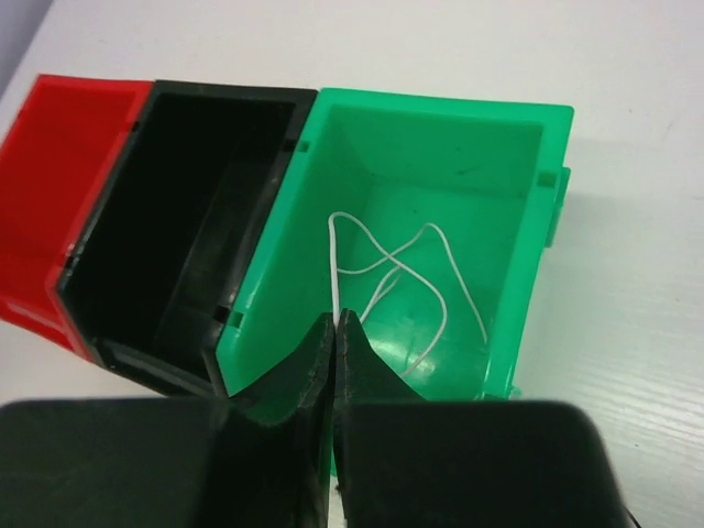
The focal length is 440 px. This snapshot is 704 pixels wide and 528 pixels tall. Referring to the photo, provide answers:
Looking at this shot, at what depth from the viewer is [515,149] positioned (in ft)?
0.65

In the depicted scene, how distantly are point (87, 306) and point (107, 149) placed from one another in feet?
0.47

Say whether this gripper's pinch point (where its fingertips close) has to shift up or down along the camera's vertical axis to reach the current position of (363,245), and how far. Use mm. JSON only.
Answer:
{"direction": "up", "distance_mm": 32}

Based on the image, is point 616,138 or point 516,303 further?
point 616,138

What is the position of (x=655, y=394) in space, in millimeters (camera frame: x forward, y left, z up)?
(198, -139, -59)

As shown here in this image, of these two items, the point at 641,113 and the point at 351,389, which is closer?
the point at 351,389

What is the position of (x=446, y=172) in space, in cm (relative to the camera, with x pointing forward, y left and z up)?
(23.9, -5.1, 5.2)

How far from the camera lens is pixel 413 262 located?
25.5 cm

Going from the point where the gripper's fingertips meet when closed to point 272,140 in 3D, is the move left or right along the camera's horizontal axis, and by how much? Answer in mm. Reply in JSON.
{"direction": "left", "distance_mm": 45}

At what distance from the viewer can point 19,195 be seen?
30.6 centimetres

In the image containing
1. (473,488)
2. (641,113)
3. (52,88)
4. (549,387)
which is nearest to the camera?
(473,488)

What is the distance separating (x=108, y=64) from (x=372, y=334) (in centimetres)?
40.0

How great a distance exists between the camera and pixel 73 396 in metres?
0.31

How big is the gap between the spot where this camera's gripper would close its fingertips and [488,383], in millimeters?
57

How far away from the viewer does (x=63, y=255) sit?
243 millimetres

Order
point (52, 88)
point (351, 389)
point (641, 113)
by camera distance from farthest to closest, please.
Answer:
point (52, 88) → point (641, 113) → point (351, 389)

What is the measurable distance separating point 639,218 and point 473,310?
98mm

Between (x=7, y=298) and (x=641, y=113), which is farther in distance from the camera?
(x=7, y=298)

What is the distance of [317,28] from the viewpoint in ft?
1.15

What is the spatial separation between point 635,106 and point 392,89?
15.0 centimetres

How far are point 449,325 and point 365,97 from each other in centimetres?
12.5

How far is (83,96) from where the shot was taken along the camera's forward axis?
29.1 centimetres

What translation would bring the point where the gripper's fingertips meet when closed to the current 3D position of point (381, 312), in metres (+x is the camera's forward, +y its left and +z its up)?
(0.103, -0.021, -0.007)

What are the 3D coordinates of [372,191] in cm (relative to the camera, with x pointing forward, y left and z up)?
(27.2, -1.1, 4.7)

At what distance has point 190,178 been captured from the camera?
0.955 feet

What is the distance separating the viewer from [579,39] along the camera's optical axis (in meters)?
0.27

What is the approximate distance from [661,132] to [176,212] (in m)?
0.29
